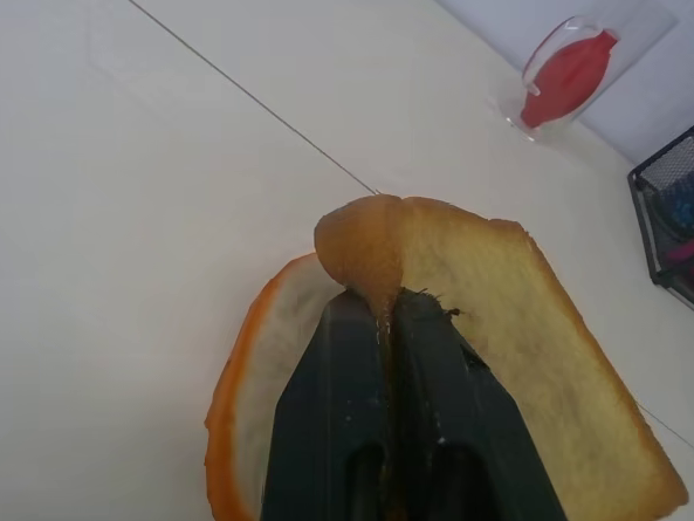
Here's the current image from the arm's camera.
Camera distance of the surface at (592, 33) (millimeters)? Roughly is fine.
370
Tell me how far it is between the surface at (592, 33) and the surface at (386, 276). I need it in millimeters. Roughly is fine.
386
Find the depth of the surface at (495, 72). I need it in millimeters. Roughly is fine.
499
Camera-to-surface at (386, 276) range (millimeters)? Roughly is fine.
87
